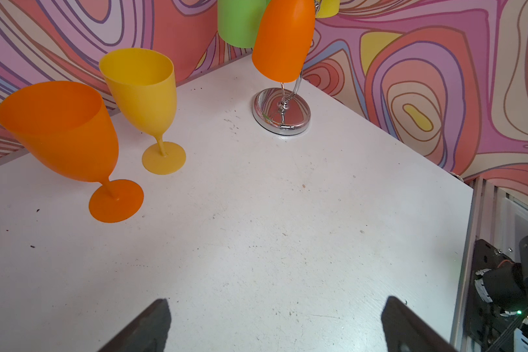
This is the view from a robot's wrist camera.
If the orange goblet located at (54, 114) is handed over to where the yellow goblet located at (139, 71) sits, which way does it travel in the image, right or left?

right

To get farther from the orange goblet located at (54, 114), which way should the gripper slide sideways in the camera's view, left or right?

right

